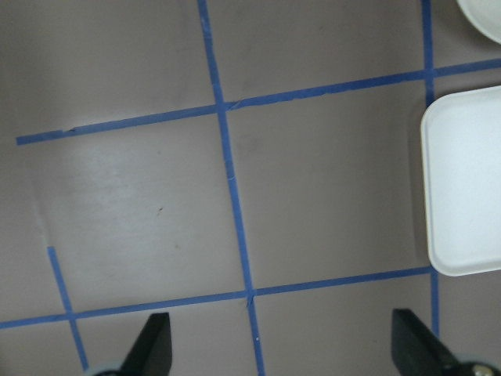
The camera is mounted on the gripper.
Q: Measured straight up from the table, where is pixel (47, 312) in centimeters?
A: Measured up from the table, pixel (47, 312) is at 0.0 cm.
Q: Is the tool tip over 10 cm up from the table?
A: yes
